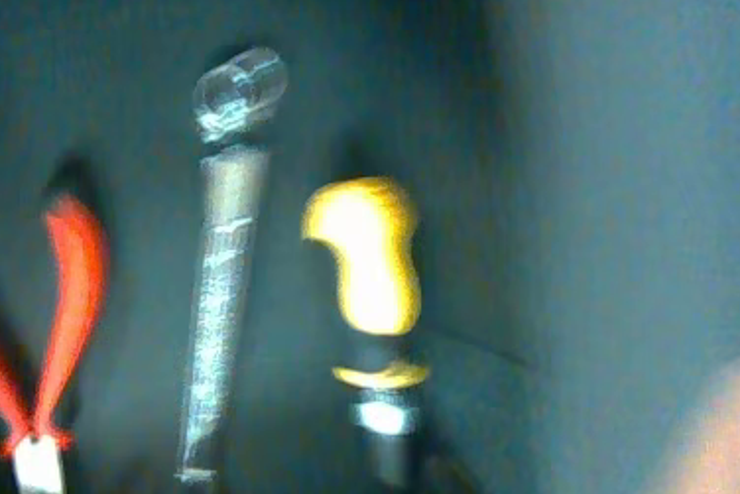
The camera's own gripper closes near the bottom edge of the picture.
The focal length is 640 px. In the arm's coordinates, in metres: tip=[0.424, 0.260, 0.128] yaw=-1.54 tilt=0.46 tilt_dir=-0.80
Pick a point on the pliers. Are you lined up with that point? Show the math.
Pliers: pixel (69, 313)
Spot straight below the gripper: (163, 315)
Error right in the picture ≈ -0.029 m
Error up in the picture ≈ 0.003 m
Picture right, in the arm's axes = (cos(yaw), sin(yaw)) = (cos(-1.54), sin(-1.54)) = (0.031, -1.000)
Picture up, in the arm's axes = (-sin(yaw), cos(yaw)) = (1.000, 0.031)
Move = error right * picture right + error up * picture up = -0.029 * (0.031, -1.000) + 0.003 * (1.000, 0.031) = (0.002, 0.029) m
New position = tip + move = (0.424, 0.260) + (0.002, 0.029) = (0.426, 0.289) m
Distance to move = sqrt(0.002^2 + 0.029^2) = 0.029 m
Lined up (within 0.02 m)? 0.029 >= 0.02, so no
